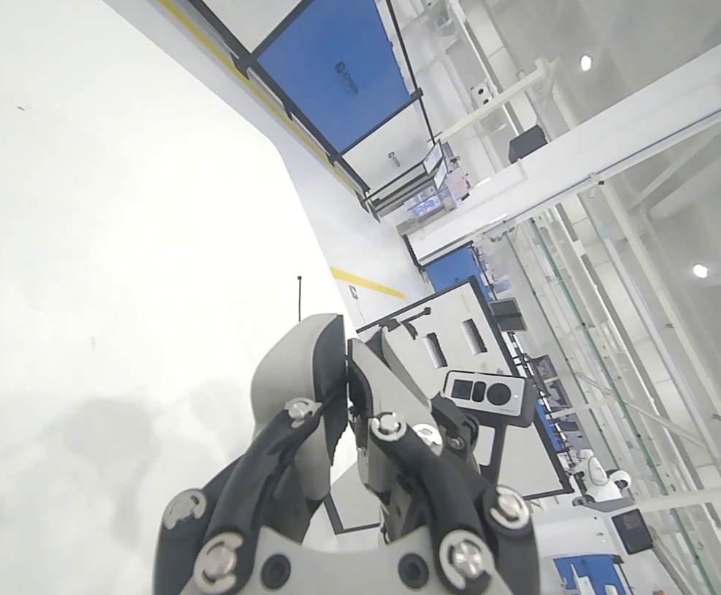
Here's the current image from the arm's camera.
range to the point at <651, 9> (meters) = 2.68
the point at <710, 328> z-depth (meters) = 3.25
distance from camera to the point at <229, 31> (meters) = 2.00
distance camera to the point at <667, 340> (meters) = 3.56
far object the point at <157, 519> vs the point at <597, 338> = point at <597, 338>
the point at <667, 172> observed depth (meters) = 3.22
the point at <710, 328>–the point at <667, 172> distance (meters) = 1.54
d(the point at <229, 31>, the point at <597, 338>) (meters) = 4.70
